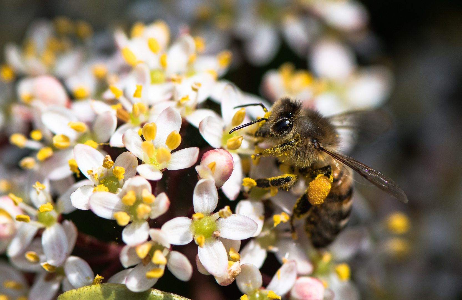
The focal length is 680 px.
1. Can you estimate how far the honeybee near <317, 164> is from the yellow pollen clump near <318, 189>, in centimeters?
0.2
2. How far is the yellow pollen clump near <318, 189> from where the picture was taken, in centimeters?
5.4
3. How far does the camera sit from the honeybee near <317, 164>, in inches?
2.2
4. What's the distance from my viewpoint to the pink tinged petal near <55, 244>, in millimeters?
53
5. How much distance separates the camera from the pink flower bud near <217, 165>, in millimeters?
51
